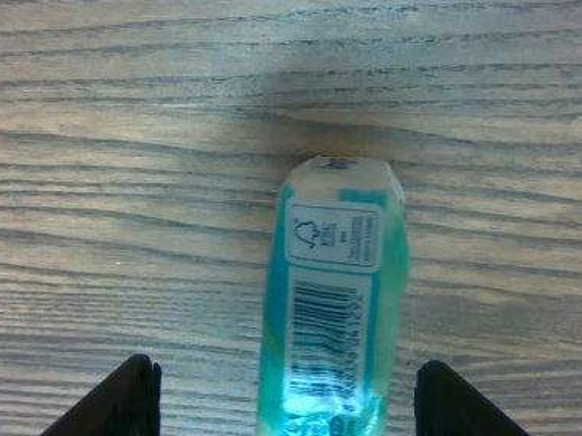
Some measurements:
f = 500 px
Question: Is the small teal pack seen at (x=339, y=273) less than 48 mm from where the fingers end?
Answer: yes

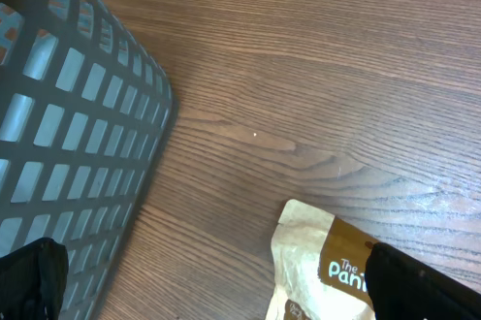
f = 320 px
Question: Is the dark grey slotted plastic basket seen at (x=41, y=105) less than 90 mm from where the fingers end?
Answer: no

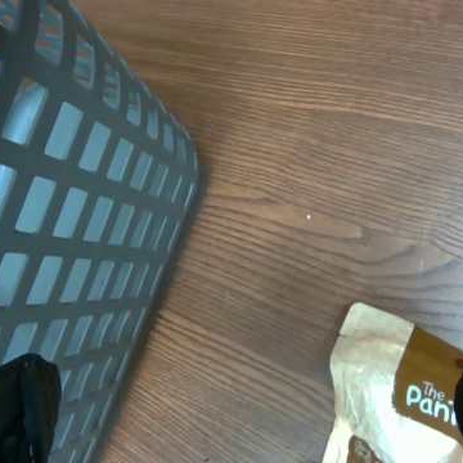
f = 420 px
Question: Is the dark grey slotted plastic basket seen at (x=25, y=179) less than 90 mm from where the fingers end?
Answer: no

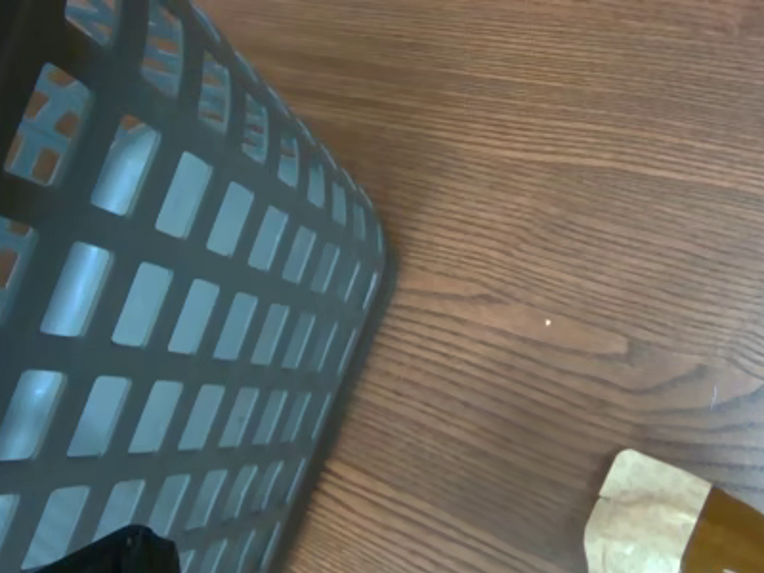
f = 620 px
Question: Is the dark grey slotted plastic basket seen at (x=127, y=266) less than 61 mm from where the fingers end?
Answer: no

